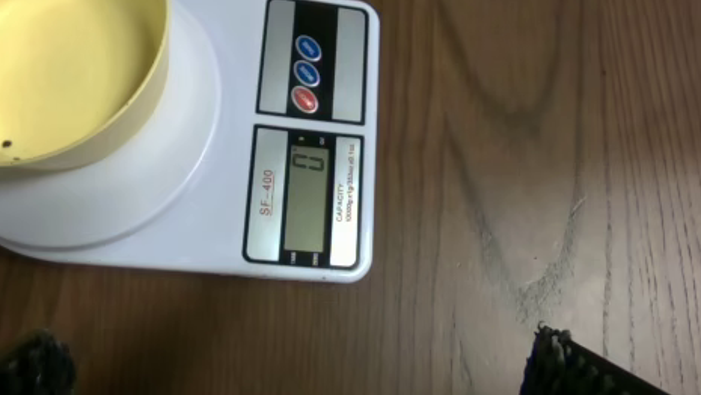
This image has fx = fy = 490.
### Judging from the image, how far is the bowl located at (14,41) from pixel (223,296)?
157 millimeters.

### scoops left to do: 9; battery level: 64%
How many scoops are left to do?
9 scoops

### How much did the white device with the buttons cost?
I can't tell its price from a photo.

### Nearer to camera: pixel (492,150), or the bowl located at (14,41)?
The bowl located at (14,41).

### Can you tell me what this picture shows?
A white digital kitchen scale with a pale yellow bowl on it sits on a brown wood-grain surface, with dark gripper tips showing at the bottom edge.

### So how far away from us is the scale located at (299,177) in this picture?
240 millimeters.

